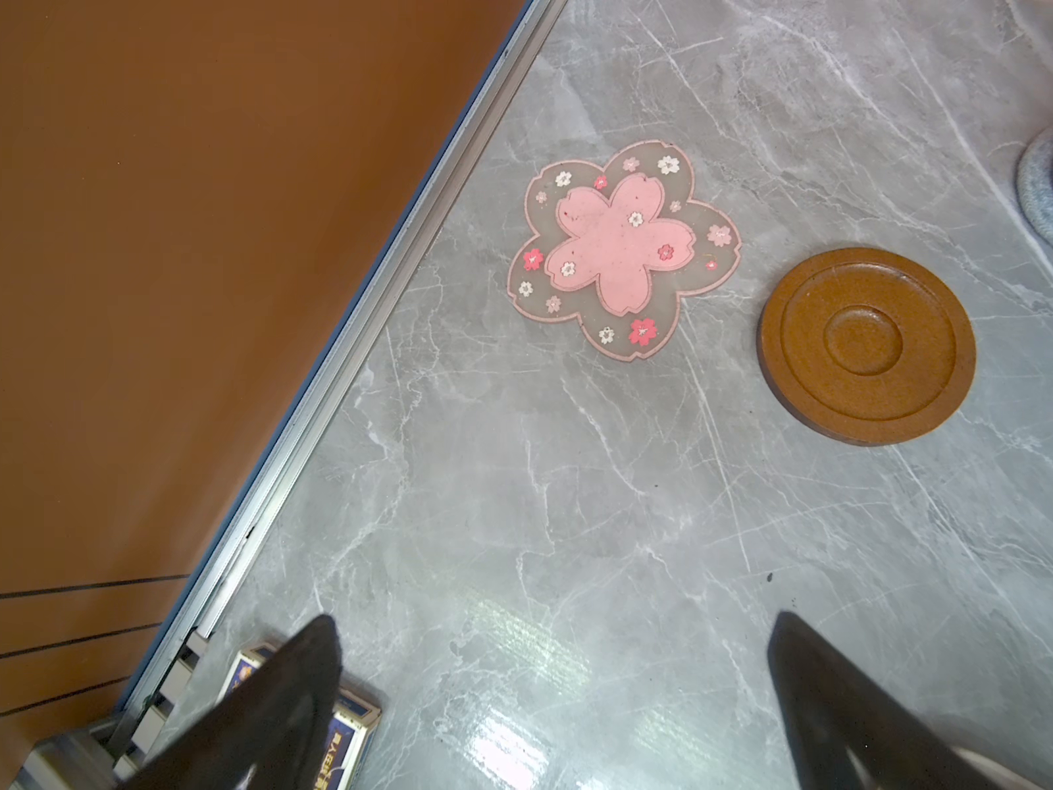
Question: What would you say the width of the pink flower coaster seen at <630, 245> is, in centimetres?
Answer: Roughly 14.6 centimetres.

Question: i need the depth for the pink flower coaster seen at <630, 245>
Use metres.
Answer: Maybe 0.301 metres.

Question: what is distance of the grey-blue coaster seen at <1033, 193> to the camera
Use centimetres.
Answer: It's about 26.1 centimetres away.

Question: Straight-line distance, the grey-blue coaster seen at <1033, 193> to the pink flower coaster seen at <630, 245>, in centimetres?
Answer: Estimated: 23.5 centimetres.

